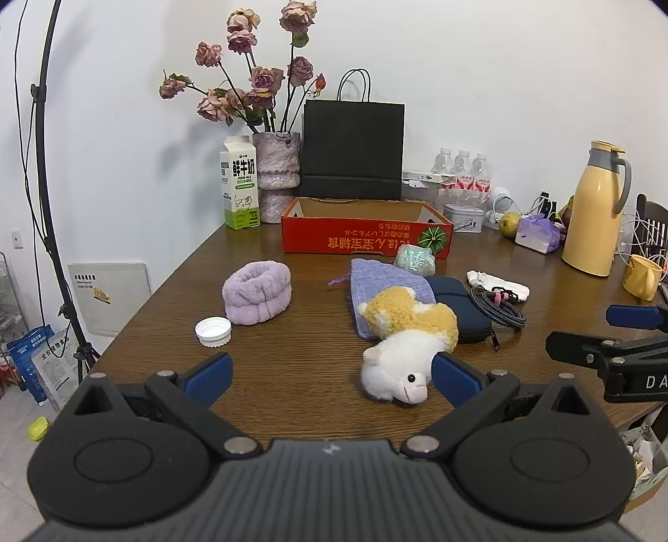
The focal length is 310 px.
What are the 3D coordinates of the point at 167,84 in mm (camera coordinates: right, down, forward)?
(-389, -456, 555)

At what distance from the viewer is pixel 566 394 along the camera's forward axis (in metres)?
0.07

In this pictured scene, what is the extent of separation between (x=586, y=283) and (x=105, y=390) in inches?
29.16

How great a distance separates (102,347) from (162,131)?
0.96 meters

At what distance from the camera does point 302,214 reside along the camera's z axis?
77.7 centimetres

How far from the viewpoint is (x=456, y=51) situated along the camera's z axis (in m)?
0.70

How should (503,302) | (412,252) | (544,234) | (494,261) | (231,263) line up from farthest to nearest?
(544,234) → (494,261) → (231,263) → (412,252) → (503,302)

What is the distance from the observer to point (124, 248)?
92.1 cm

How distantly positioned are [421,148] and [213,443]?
3.034 ft

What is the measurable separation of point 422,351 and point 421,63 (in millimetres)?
852

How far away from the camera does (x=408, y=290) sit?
32.8cm

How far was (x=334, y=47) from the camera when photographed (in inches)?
27.77

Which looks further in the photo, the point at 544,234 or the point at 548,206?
the point at 548,206

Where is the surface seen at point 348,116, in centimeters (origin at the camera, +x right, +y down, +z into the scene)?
(4.0, -39.9, 70.0)

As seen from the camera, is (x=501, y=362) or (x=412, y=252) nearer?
(x=501, y=362)

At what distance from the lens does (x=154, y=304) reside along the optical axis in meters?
0.40

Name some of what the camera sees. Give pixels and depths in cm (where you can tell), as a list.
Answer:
- yellow thermos [593,208]: 50.2 cm
- purple cloth pouch [380,283]
- white cloth [495,282]: 46.3 cm
- black paper bag [352,150]: 73.0 cm
- red cardboard box [363,237]: 57.1 cm
- wooden table [292,396]: 26.0 cm

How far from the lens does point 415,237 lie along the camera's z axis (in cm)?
56.8
